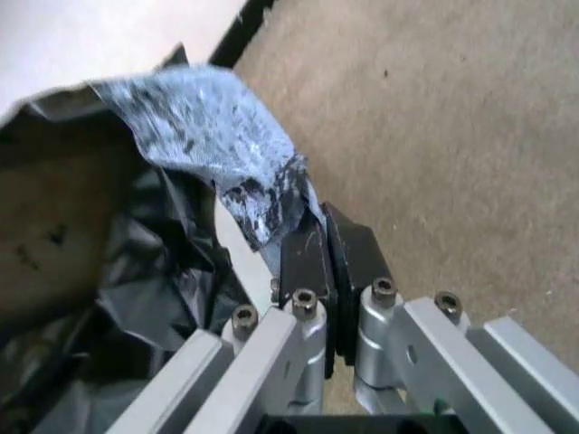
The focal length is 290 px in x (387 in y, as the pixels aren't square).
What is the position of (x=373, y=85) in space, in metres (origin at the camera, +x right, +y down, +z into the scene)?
(0.139, -0.159, 0.466)

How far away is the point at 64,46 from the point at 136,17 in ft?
0.413

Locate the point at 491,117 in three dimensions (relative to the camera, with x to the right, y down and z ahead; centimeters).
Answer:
(25.9, -9.5, 36.4)

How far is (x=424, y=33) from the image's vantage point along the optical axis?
1.432ft

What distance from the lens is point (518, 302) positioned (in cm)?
30.9

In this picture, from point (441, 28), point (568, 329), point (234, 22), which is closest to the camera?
point (568, 329)

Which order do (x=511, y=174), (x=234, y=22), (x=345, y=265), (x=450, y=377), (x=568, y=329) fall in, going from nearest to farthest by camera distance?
(x=450, y=377) < (x=345, y=265) < (x=568, y=329) < (x=511, y=174) < (x=234, y=22)

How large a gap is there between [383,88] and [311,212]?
390mm

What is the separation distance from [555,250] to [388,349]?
33.3 centimetres

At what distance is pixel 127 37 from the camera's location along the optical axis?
54.4 centimetres

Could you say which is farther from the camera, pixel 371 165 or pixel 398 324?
pixel 371 165

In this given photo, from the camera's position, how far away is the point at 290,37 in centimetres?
59.0

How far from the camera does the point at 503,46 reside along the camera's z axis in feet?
1.230

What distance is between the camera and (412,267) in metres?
0.376

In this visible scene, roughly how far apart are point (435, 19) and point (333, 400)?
1.432 feet

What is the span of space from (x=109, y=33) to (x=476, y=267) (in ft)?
2.126

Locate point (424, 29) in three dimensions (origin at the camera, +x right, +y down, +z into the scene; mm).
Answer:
(209, -213, 438)

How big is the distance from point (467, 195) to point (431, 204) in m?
0.041

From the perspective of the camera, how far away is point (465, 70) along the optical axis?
0.394 m

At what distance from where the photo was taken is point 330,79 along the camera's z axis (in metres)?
0.514

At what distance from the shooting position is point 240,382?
63 millimetres

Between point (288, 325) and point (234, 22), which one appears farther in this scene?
point (234, 22)

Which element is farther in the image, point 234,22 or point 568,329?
point 234,22
